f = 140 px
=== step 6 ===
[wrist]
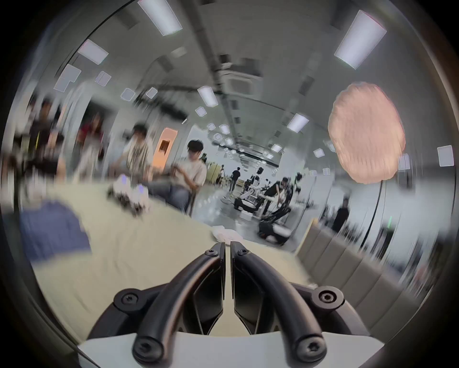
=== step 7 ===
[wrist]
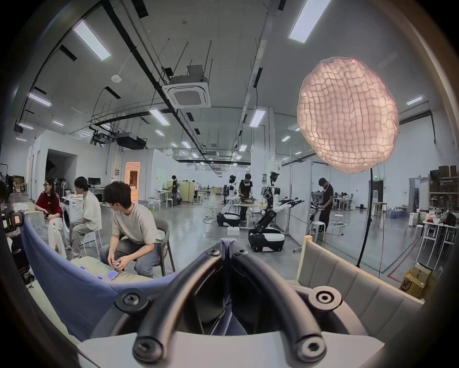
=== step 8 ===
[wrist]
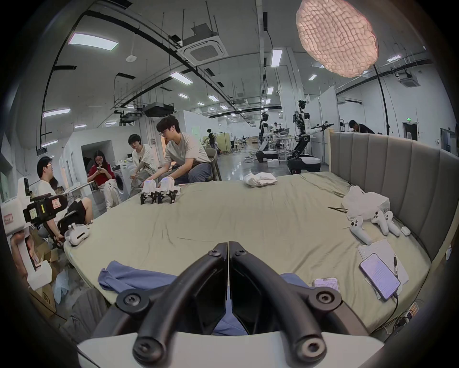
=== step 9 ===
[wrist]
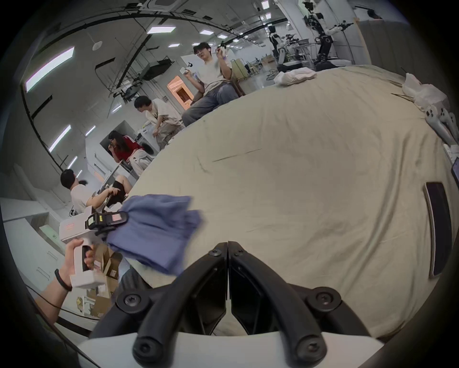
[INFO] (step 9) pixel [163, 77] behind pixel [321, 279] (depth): 5.21 metres
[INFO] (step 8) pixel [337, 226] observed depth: 0.42 metres
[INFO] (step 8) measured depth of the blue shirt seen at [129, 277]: 0.31 metres
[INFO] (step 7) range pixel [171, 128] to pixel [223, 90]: 3.40 metres
